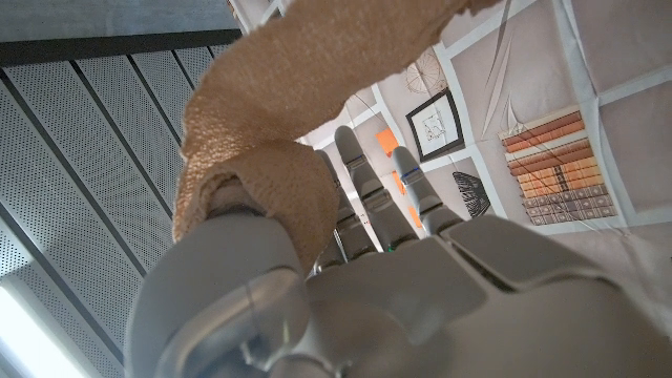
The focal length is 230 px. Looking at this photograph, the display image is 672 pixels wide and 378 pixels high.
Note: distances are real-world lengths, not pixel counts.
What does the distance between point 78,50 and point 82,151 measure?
0.39 metres

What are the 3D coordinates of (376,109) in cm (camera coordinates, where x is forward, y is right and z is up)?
(54.1, 10.5, 18.0)

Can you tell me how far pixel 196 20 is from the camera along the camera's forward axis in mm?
1231

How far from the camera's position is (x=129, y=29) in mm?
1058

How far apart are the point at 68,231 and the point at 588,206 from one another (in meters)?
1.50

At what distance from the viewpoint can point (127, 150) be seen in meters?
1.03

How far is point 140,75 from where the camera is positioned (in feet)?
3.60

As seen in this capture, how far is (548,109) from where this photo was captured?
1.207 ft

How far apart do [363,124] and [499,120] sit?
27.7 cm

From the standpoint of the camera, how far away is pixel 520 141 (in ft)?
1.34

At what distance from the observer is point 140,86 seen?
1091 mm

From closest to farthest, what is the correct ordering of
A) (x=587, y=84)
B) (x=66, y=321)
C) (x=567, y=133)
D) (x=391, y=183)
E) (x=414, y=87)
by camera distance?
(x=587, y=84)
(x=567, y=133)
(x=414, y=87)
(x=391, y=183)
(x=66, y=321)

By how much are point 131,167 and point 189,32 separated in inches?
29.67

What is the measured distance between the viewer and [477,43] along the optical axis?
395mm

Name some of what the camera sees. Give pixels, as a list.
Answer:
- wrap [285, 138]

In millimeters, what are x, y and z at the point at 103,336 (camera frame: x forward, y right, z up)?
(896, -872, -500)

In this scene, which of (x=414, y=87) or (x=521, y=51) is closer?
(x=521, y=51)

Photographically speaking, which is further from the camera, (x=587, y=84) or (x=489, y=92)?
(x=489, y=92)
